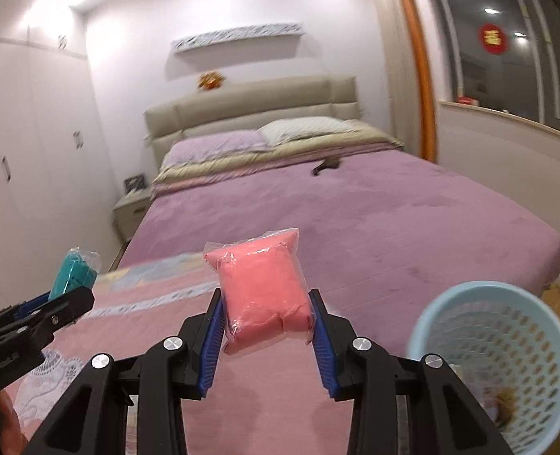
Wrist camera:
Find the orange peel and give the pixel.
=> orange peel not found
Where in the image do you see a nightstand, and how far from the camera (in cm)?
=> 130,214, 184 centimetres
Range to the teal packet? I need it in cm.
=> 13
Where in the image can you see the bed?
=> 370,218
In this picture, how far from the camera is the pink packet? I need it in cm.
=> 11
